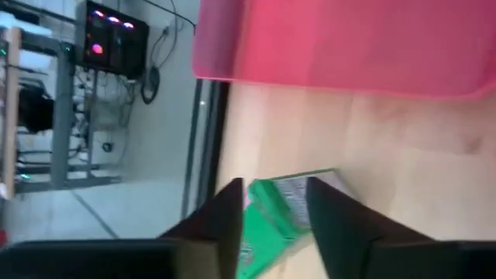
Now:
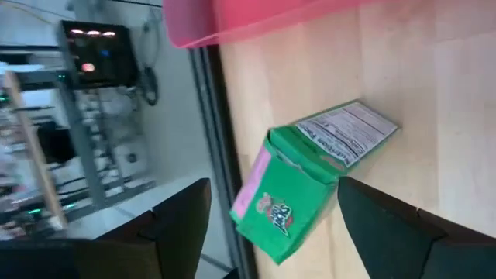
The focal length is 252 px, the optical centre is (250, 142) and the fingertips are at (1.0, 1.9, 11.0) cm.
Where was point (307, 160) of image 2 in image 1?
[277, 214]
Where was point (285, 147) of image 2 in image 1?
[263, 198]
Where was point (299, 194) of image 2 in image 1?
[263, 240]
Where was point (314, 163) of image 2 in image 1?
[282, 217]
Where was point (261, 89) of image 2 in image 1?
[256, 131]
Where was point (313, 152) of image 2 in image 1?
[284, 208]
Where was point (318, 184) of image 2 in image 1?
[279, 237]
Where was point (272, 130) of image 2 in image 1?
[257, 180]
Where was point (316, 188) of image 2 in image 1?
[277, 239]
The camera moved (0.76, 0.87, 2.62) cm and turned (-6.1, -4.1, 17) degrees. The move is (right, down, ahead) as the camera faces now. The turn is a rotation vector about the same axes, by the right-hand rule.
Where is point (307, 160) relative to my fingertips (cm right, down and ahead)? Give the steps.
Match in image 1: (277, 214)
Lens distortion: small, but the shift is too small to rely on once the turn is undone
Depth by eye ≈ 10.6 cm
Right of the camera = (x - centre x) × depth / focal length = (307 - 250) × 10.6 / 252 = 2.4 cm
Down from the camera = (y - centre y) × depth / focal length = (160 - 142) × 10.6 / 252 = 0.8 cm
Offset = (right, down, depth) - fingertips = (2.4, 0.8, 10.6) - (1.0, 1.9, 11.0) = (1.4, -1.1, -0.4) cm
Would closing now pinch that exact spot? maybe
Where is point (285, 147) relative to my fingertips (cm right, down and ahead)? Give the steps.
Match in image 1: (263, 198)
Lens distortion: small
Without the rotation = (263, 198) rotated by (6.1, 4.1, -17) degrees = (292, 162)
Parallax in y = 162 - 147 = 15 px
Pixels from centre = 162 - 142 = 20 px
Depth = (focal length × move down - pixels from centre × move ahead) / parallax = (252 × 0.87 - 20 × 2.62) / 15 = (219.24 - 52.4) / 15 = 166.84 / 15 = 11.1 cm
Right of the camera = (x - centre x) × depth / focal length = (285 - 250) × 11.1 / 252 = 1.5 cm
Down from the camera = (y - centre y) × depth / focal length = (147 - 142) × 11.1 / 252 = 0.2 cm
Offset = (right, down, depth) - fingertips = (1.5, 0.2, 11.1) - (1.0, 1.9, 11.0) = (0.5, -1.7, 0.1) cm
Would closing now pinch that exact spot? maybe
